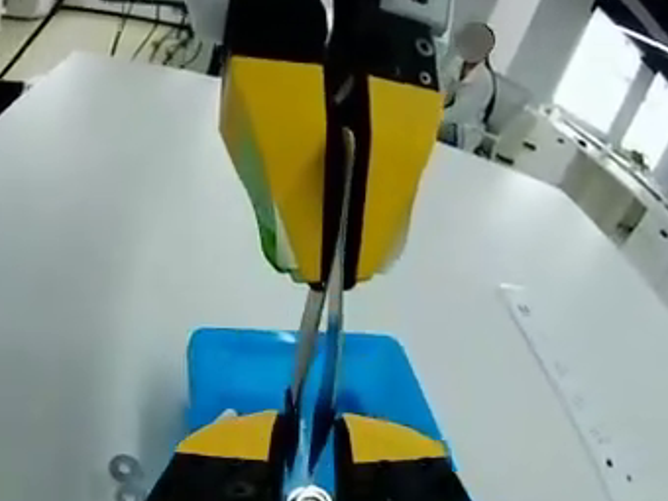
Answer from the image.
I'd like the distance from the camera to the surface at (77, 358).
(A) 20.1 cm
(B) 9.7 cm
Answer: A
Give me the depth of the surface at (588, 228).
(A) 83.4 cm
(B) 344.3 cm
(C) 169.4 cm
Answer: A
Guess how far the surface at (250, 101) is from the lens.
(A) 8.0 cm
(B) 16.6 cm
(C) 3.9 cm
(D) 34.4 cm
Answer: A
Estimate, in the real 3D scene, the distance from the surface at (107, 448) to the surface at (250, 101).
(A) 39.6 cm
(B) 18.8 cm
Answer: B
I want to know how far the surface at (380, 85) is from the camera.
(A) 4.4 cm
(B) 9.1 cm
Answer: B
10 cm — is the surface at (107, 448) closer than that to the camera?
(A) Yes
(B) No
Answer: B
